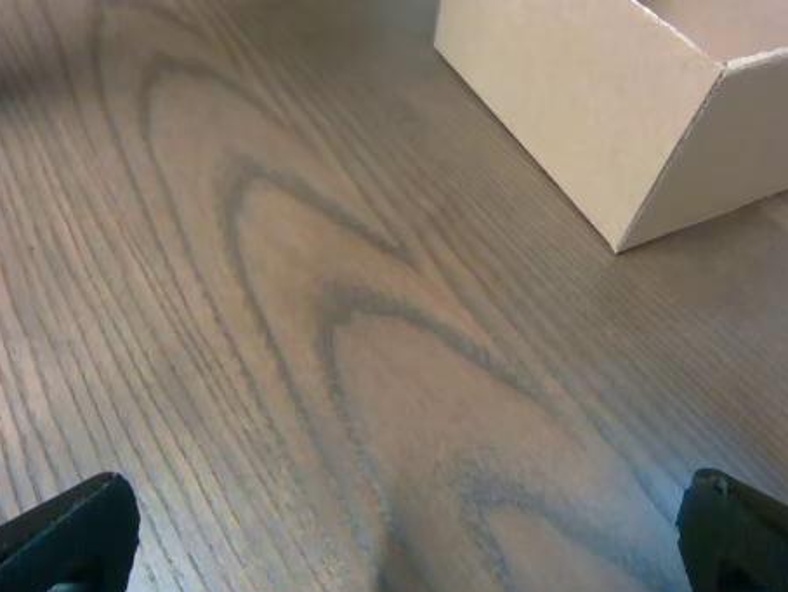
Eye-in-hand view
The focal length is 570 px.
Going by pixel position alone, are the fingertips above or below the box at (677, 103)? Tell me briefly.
The fingertips appear below the box at (677, 103) in the image.

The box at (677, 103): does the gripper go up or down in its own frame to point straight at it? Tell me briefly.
You'd move up.

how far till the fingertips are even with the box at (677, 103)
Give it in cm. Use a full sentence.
Only counting the approach direction, the box at (677, 103) is forward of the fingertip plane by 16.6 centimetres.

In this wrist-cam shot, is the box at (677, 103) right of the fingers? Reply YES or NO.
YES.

